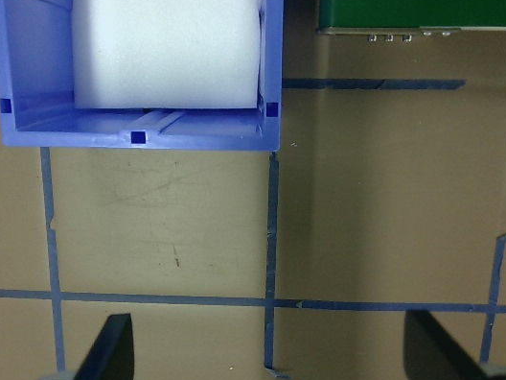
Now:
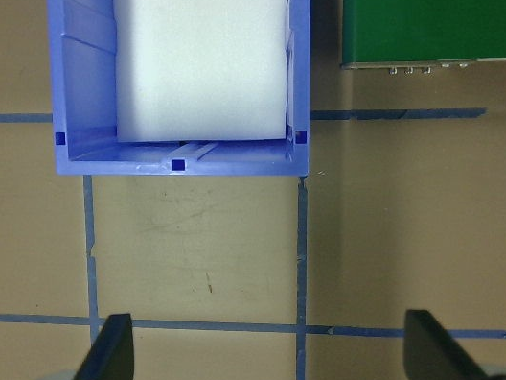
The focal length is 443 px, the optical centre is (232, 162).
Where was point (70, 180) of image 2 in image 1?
[24, 150]
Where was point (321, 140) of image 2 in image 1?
[294, 110]
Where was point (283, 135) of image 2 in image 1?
[254, 105]
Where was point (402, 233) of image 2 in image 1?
[374, 207]
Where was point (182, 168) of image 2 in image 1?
[143, 141]
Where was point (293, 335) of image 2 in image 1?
[262, 309]
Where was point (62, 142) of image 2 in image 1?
[8, 110]
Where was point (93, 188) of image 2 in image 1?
[51, 157]
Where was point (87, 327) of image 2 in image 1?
[49, 301]
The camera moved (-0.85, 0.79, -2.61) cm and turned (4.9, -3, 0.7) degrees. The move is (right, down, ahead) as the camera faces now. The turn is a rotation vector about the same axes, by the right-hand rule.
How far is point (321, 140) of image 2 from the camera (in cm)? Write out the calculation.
Match in image 1: (294, 110)
Lens distortion: small
Corrected for the turn = (294, 110) rotated by (-4.9, 3, -0.7) degrees = (317, 147)
Disparity in y = 147 - 140 = 7 px, too small to triangulate
Depth ≈ 46.4 cm
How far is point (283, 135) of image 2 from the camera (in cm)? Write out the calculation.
Match in image 1: (254, 105)
Lens distortion: small
Corrected for the turn = (254, 105) rotated by (-4.9, 3, -0.7) degrees = (277, 143)
Disparity in y = 143 - 135 = 8 px, too small to triangulate
Depth ≈ 43.5 cm
